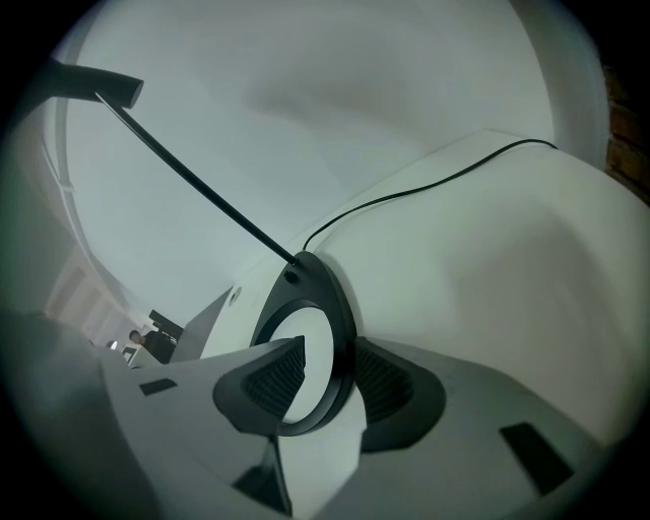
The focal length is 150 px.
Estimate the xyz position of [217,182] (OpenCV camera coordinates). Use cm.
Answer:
(-23.5, -16.6, 25.4)

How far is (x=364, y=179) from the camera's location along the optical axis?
24.5 centimetres

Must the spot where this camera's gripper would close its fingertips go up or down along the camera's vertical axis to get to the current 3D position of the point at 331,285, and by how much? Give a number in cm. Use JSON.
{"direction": "up", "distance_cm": 3.1}

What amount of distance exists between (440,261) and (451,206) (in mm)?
59

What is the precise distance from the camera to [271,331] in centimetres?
15.7

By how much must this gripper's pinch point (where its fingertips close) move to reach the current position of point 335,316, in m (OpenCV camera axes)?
(0.011, -0.007, 0.018)

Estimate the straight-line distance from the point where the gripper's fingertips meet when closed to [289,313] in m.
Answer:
0.062

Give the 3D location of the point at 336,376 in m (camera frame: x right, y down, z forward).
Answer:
(0.004, 0.089, 0.103)

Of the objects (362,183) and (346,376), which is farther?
(362,183)

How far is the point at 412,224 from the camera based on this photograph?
12.8 cm

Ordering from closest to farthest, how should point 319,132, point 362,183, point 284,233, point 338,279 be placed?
point 338,279 < point 319,132 < point 362,183 < point 284,233

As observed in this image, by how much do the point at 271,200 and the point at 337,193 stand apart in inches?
5.26

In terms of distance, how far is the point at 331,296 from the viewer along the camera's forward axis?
0.444ft

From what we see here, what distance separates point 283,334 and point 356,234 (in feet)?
0.458

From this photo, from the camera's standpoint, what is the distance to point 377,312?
105 mm

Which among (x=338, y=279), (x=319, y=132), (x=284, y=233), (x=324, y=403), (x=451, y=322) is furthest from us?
(x=284, y=233)

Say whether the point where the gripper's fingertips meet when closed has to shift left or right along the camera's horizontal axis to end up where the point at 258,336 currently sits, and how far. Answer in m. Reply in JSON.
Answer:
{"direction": "left", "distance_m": 0.075}

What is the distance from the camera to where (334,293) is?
13.5 centimetres

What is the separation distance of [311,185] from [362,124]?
0.133m

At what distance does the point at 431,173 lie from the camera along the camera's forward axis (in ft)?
0.524

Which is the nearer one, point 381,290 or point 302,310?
point 381,290

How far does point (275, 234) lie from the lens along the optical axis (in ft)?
1.117

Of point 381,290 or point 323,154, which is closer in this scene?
point 381,290

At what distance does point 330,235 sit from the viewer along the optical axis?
21.9cm

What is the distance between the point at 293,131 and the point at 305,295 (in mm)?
250

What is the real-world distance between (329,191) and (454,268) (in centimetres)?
24.3

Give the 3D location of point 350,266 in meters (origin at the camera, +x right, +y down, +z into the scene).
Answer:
(0.020, 0.004, 0.152)
